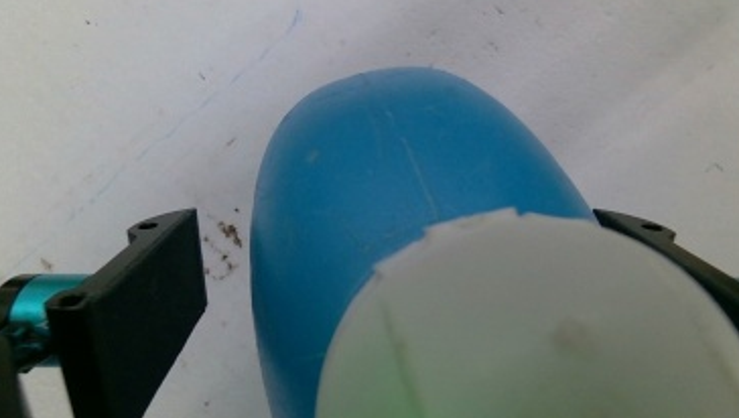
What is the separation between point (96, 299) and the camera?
7.5 cm

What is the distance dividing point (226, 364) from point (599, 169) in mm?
212

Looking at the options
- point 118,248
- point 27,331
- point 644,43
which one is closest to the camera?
point 27,331

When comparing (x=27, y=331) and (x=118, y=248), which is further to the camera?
(x=118, y=248)

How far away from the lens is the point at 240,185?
0.739 ft

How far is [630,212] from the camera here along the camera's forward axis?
227 millimetres

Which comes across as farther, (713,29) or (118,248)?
(713,29)

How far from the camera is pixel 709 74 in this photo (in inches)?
9.42

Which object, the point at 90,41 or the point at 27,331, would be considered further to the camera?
the point at 90,41

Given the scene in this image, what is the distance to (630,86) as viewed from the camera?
0.24 metres

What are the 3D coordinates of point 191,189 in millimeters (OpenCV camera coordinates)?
(-92, -10, 224)

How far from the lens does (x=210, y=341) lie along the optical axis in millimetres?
212

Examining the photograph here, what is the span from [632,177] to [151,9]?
27.1 centimetres

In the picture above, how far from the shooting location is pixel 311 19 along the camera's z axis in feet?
0.79

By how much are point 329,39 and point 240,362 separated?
0.17m

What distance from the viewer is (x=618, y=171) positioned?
230 mm

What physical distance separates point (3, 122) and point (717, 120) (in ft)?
1.23

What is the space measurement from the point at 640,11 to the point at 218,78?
22.9cm

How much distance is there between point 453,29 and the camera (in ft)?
0.79

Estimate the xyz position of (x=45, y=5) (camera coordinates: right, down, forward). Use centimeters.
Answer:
(-17.9, -11.3, 23.7)

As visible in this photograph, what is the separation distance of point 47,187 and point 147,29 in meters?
0.10

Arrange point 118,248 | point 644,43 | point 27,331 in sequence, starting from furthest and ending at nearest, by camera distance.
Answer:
1. point 644,43
2. point 118,248
3. point 27,331

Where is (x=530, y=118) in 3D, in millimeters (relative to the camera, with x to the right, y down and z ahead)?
(83, -47, 233)
